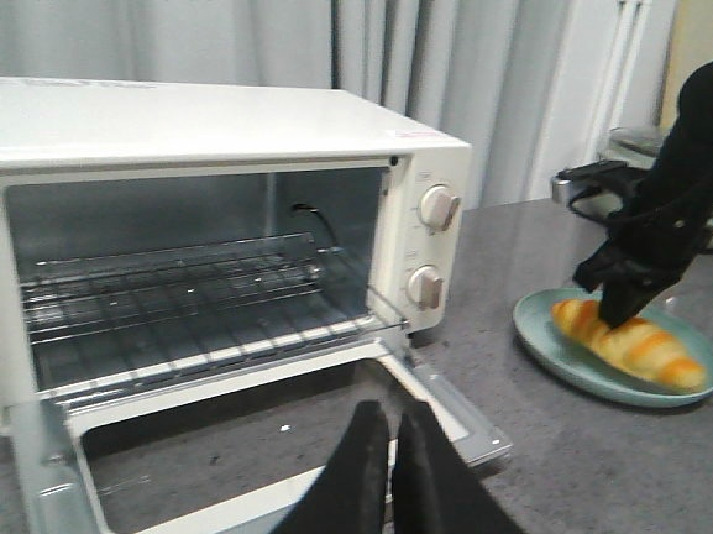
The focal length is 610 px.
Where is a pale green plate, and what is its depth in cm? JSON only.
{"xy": [566, 359], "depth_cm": 59.2}
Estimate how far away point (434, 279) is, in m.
0.528
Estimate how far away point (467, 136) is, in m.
0.934
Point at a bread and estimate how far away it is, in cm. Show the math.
Pixel: (640, 349)
Edge pixels: (618, 369), (638, 317)
Size in pixels = sqrt((638 - 618)^2 + (369 - 317)^2) = 56 px
True size ≈ 5.2 cm
Depth = focal length * true size / size in pixels = 610 * 5.2 / 56 = 56.6 cm
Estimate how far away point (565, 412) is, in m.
0.529
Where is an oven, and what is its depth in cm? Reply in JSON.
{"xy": [226, 256], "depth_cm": 62.7}
